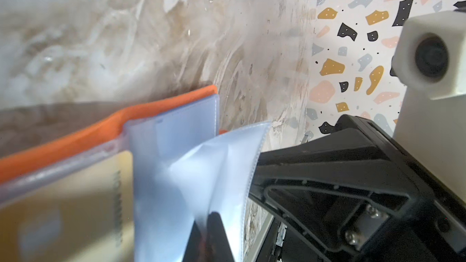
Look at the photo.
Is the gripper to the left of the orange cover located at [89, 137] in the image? no
